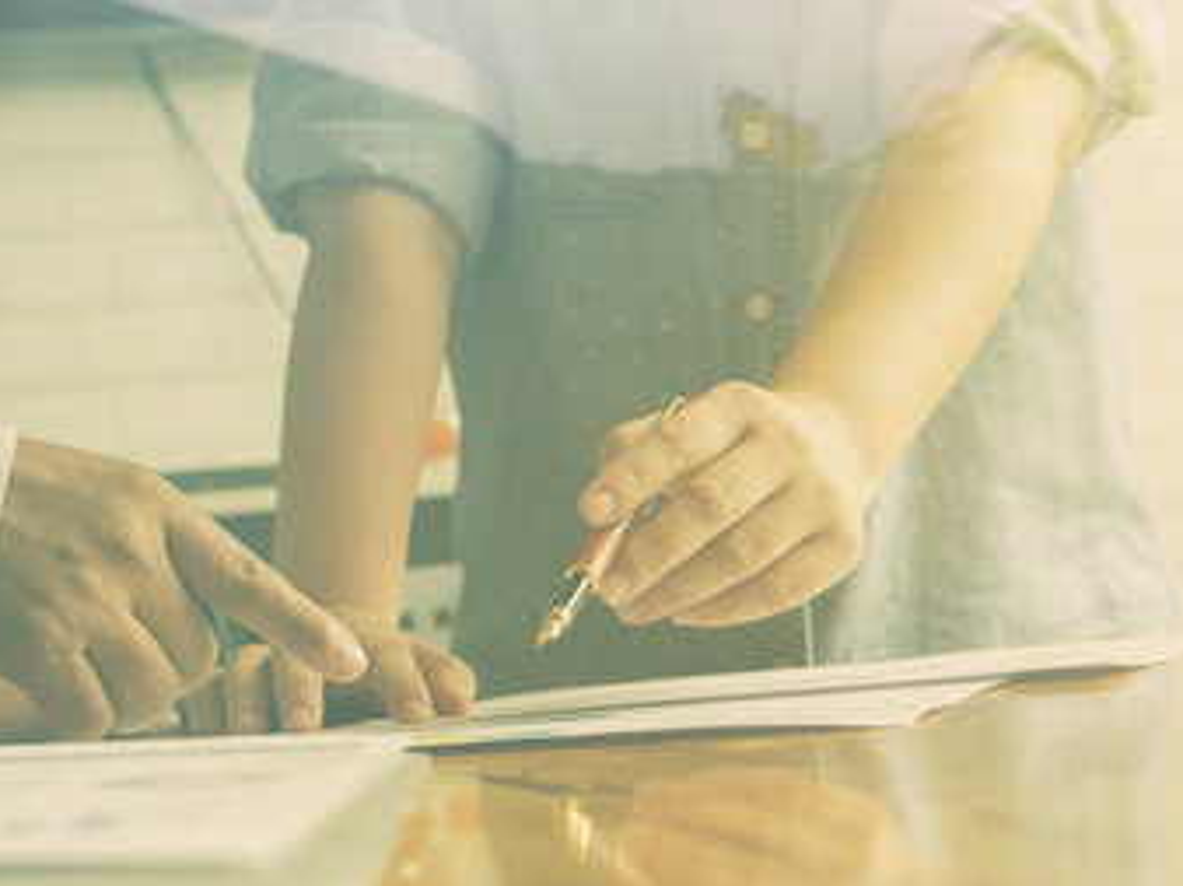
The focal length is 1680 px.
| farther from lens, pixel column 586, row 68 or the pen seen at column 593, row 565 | Pixel column 586, row 68. |
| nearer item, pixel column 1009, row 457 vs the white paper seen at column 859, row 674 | The white paper seen at column 859, row 674. |
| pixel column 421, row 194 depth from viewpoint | 0.850m. |
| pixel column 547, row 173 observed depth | 0.885m. |
